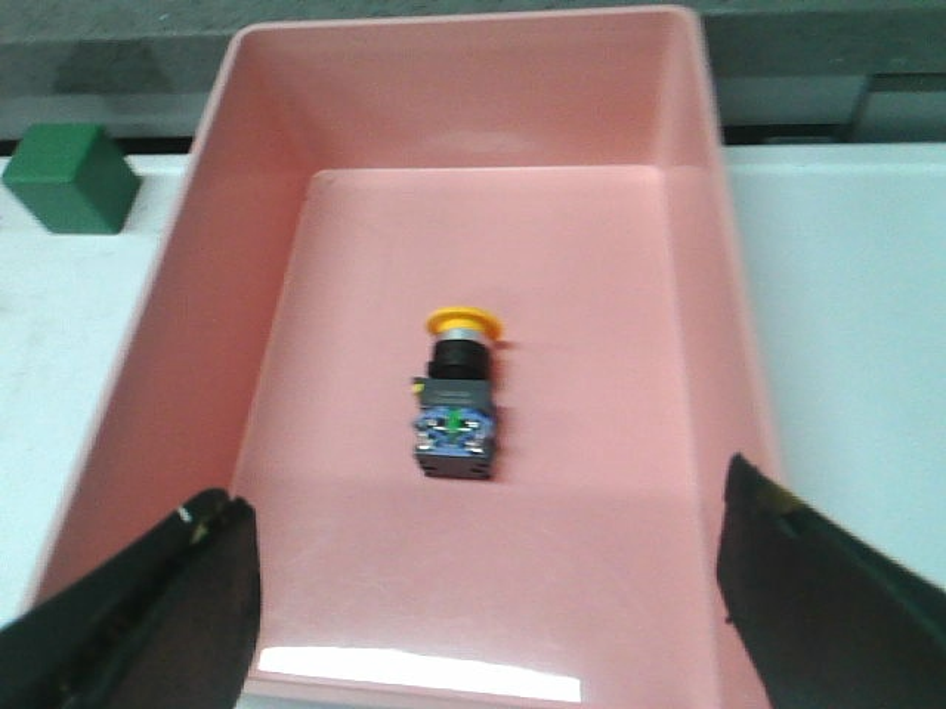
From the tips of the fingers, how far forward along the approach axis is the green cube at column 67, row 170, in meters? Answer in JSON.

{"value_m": 0.330}

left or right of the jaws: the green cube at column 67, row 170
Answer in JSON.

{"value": "left"}

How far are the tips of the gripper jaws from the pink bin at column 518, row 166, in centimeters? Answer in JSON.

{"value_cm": 36.0}

